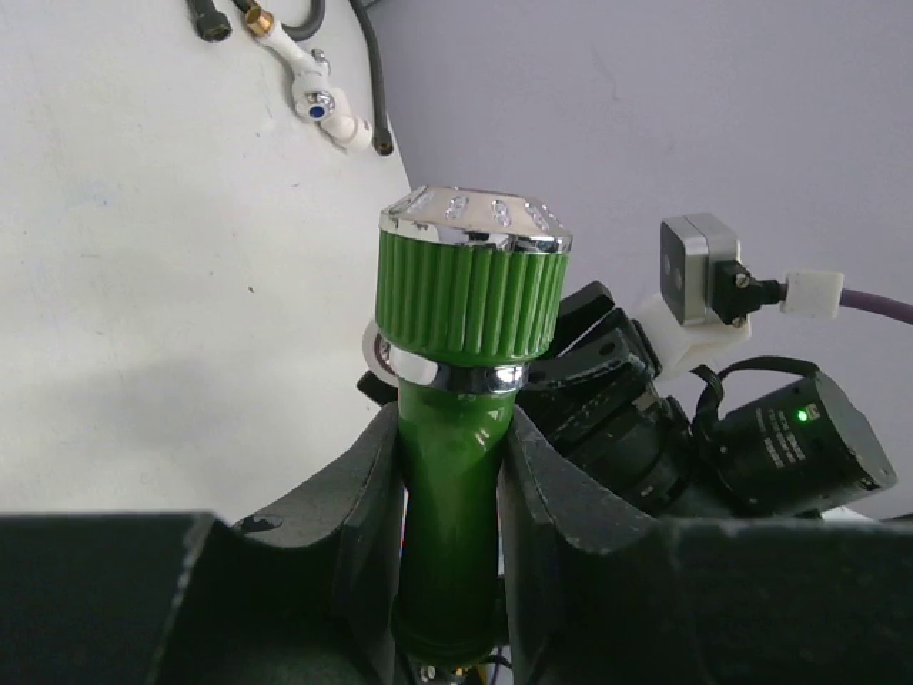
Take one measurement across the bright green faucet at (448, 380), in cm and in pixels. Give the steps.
Actual size ~ 9.2 cm
Edge pixels: (400, 642), (483, 192)
Size in pixels = sqrt((483 - 400)**2 + (642 - 192)**2) = 458 px
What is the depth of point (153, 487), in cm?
29.3
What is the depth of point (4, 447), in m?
0.235
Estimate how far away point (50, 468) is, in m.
0.249
